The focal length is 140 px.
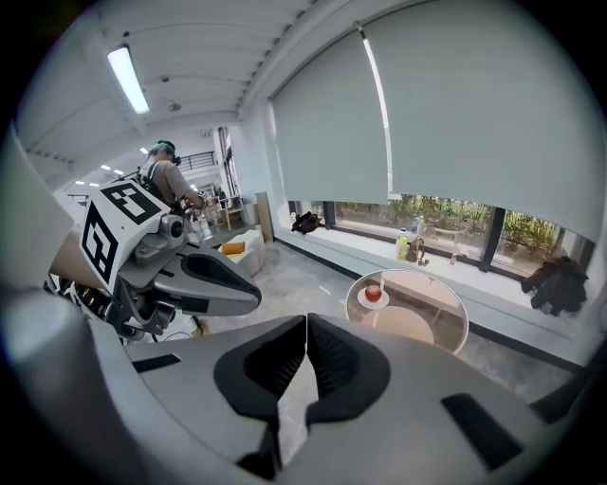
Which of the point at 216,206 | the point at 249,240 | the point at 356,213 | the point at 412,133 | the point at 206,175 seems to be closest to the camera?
the point at 412,133

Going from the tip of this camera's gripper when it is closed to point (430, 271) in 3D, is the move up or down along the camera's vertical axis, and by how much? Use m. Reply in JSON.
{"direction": "down", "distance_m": 0.163}

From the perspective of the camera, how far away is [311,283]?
1711mm

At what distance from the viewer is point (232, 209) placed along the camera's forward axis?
366.1 cm

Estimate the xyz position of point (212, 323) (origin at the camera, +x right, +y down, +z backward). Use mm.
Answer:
(-1004, 871, -1281)

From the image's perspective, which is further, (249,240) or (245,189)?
(245,189)

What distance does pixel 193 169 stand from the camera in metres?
6.788

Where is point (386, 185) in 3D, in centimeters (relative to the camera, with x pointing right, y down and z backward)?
(75.2, -54.3, -116.8)

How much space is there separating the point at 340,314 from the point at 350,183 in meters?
1.365

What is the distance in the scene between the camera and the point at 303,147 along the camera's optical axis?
1807mm

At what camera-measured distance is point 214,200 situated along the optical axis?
14.874ft

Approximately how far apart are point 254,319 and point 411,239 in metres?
1.793

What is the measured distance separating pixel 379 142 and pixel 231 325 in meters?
2.264

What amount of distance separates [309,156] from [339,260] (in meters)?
1.449

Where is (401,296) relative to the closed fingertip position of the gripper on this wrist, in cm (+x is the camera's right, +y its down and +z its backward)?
(55.2, 24.9, -58.7)

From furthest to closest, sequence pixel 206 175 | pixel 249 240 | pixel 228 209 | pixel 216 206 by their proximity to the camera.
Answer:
pixel 206 175 > pixel 216 206 > pixel 228 209 > pixel 249 240

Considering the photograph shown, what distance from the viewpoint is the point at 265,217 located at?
3.198 metres

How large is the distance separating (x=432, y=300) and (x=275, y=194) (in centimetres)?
265.8

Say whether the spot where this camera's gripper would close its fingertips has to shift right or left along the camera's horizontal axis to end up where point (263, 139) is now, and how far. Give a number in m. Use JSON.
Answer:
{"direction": "left", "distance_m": 0.748}

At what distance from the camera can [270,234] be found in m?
3.225

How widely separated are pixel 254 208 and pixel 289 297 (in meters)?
2.814

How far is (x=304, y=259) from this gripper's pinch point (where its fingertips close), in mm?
2196

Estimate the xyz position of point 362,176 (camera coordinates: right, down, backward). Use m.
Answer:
(0.587, -0.686, -1.325)

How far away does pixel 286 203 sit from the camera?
2.750 m

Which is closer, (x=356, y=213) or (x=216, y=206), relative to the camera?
(x=356, y=213)

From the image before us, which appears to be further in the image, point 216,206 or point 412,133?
point 216,206

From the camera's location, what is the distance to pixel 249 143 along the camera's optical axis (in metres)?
2.653
